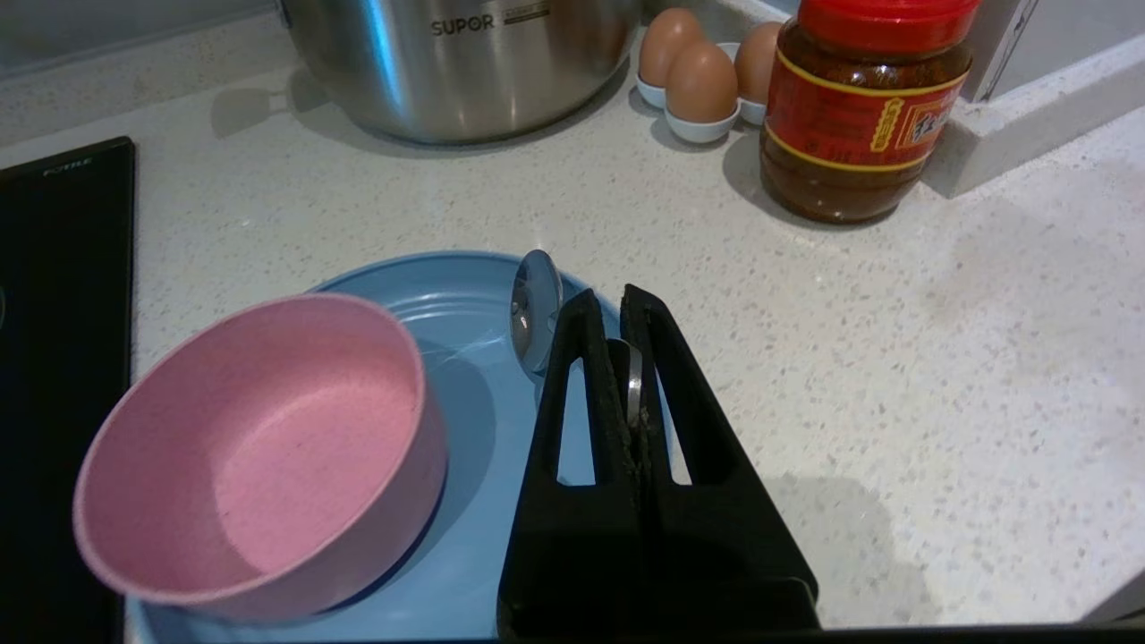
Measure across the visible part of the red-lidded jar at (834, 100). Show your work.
Actual span ≈ 8.3 cm
Edge pixels: (767, 91), (946, 117)
Span in pixels = √((946 - 767)² + (117 - 91)²) = 181 px
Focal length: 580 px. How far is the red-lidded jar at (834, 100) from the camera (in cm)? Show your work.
Depth = focal length × actual span / span in pixels = 580 × 8.3 / 181 = 26.6 cm
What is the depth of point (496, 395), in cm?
26.5
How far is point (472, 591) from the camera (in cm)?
21.1
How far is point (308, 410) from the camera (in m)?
0.254
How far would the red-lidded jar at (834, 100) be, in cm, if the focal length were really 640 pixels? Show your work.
Depth = focal length × actual span / span in pixels = 640 × 8.3 / 181 = 29.3 cm
